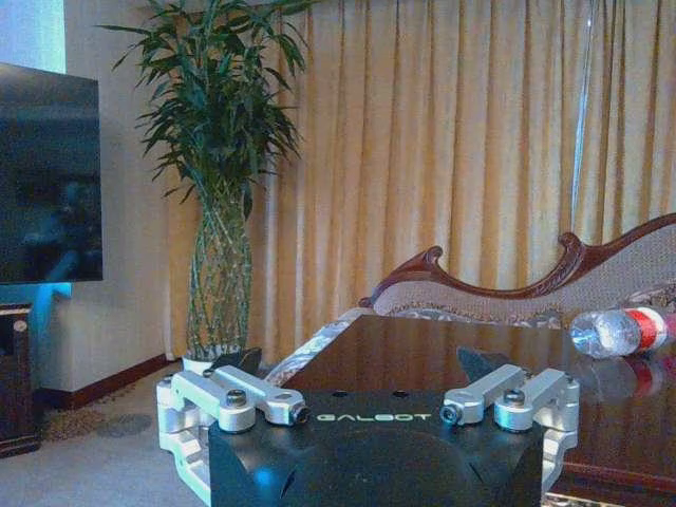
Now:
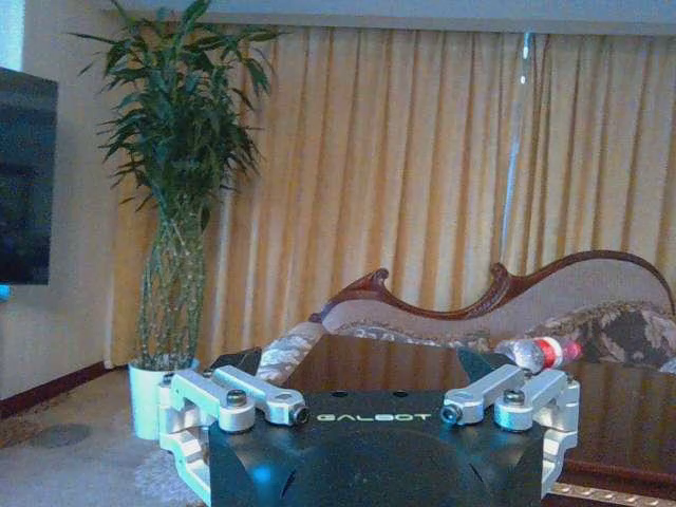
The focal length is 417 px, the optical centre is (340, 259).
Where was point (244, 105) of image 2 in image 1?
[280, 85]
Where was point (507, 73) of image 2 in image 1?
[570, 17]
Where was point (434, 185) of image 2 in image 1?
[490, 152]
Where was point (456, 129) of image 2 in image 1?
[512, 87]
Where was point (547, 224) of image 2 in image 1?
[626, 186]
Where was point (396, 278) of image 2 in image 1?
[453, 256]
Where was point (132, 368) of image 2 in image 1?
[185, 359]
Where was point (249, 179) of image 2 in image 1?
[291, 162]
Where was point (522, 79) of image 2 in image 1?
[588, 21]
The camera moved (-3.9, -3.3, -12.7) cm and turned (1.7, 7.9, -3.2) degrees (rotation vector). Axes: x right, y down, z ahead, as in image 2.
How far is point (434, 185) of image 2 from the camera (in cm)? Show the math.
Same point in image 1: (490, 152)
Lens distortion: small
Corrected for the turn = (490, 152) rotated by (-1.7, -7.9, 3.2) degrees = (432, 176)
Disparity in y = 176 − 185 = -9 px, too small to triangulate
Depth by eye ≈ 254.9 cm
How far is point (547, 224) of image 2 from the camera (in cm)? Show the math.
Same point in image 1: (626, 186)
Lens distortion: small
Corrected for the turn = (626, 186) rotated by (-1.7, -7.9, 3.2) degrees = (550, 217)
Disparity in y = 217 − 224 = -7 px, too small to triangulate
Depth by eye ≈ 250.8 cm
